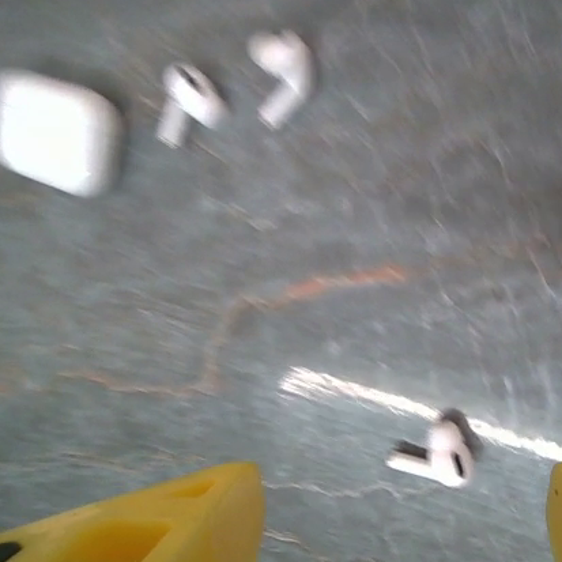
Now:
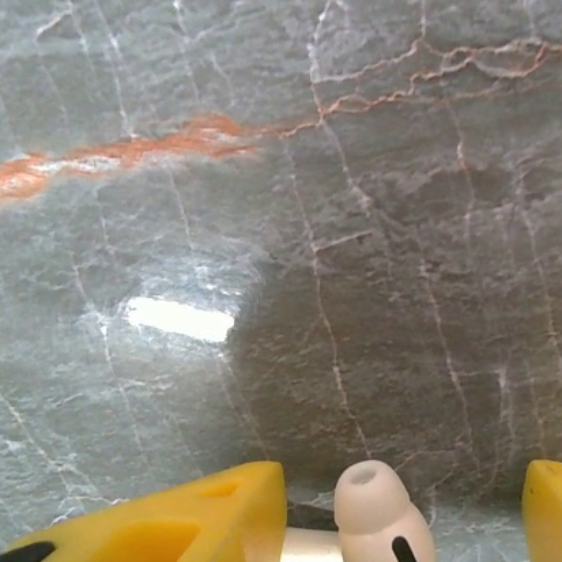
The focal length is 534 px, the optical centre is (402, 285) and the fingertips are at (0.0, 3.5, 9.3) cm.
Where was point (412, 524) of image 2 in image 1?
[463, 449]
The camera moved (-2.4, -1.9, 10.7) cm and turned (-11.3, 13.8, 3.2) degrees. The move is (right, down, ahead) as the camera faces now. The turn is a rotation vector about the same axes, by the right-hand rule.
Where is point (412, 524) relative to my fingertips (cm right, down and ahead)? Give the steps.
Match in image 1: (463, 449)
Lens distortion: small
With the camera's turn undone = (463, 449) rotated by (11.3, -13.8, -3.2) degrees = (339, 339)
Shift in y = 339 - 524 = -185 px
Pixels from centre = 339 - 285 = 54 px
Depth = (focal length * move down - pixels from centre * move ahead) / shift = (534 * (-1.9) - 54 * 10.7) / (-185) = (-1014.6 - 577.8) / (-185) = -1592.4 / (-185) = 8.6 cm
Right of the camera = (x - centre x) * depth / focal length = (412 - 402) * 8.6 / 534 = 0.2 cm
Down from the camera = (y - centre y) * depth / focal length = (524 - 285) * 8.6 / 534 = 3.8 cm
Offset = (right, down, depth) - fingertips = (0.2, 3.8, 8.6) - (0.0, 3.5, 9.3) = (0.2, 0.3, -0.7) cm
Would closing now pinch that exact spot? yes
